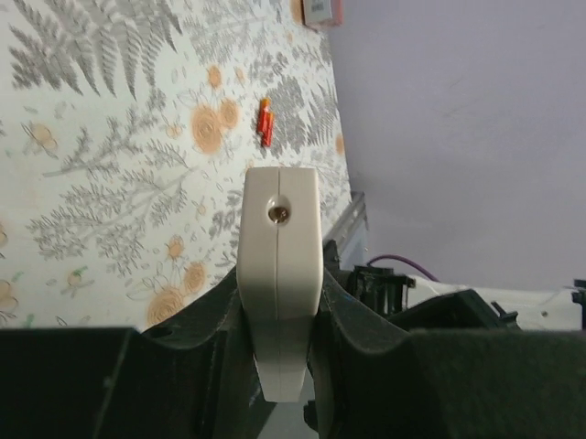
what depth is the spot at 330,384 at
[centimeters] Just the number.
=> 7.0
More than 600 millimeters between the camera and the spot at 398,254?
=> Yep.
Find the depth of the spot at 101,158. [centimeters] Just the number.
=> 24.9
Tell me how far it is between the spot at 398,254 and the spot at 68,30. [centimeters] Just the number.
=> 70.9
